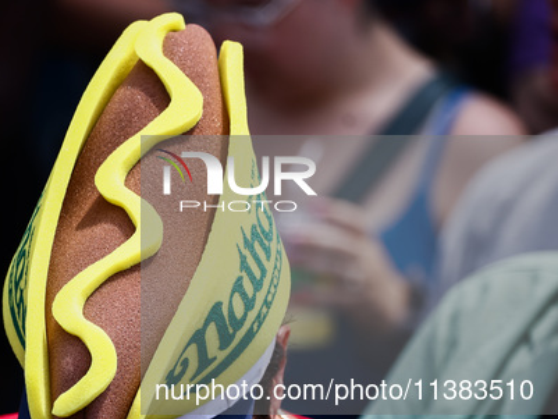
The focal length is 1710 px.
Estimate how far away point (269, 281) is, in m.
1.251
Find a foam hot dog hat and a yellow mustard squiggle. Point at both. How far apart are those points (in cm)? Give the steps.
Foam hot dog hat: pixel (142, 290), depth ≈ 121.4 cm
Yellow mustard squiggle: pixel (134, 209), depth ≈ 122.5 cm
Gap in the image plane ≈ 5.8 cm
Depth gap = 122.5 − 121.4 = 1.1 cm
Straight-line distance = √(gap in the image plane² + depth gap²) = √(5.8² + 1.1²) = 5.9 cm
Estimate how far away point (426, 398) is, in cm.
148.8
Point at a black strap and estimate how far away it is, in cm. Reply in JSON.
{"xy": [393, 145], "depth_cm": 183.5}
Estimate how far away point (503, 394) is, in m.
1.455
